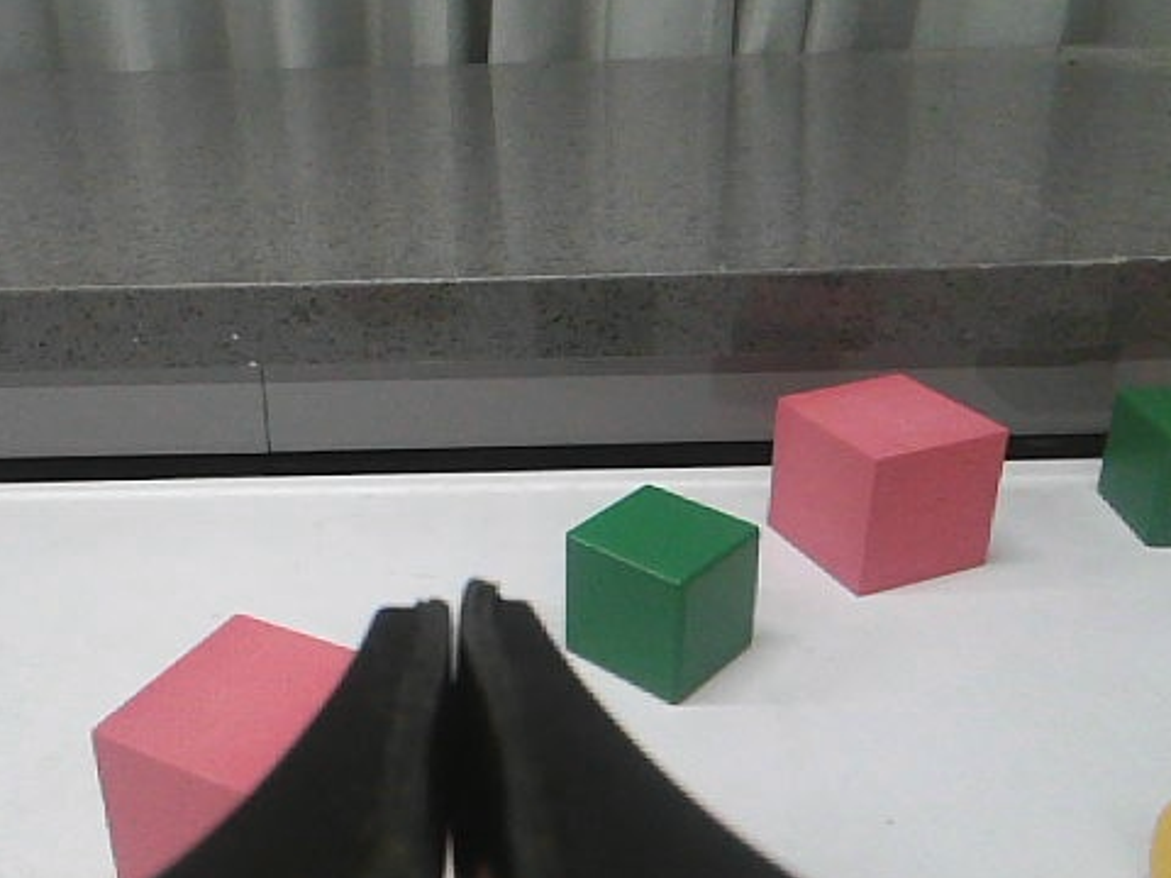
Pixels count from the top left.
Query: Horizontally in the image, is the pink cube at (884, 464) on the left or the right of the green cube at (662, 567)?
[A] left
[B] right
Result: B
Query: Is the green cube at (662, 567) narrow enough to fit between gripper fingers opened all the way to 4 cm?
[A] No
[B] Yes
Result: A
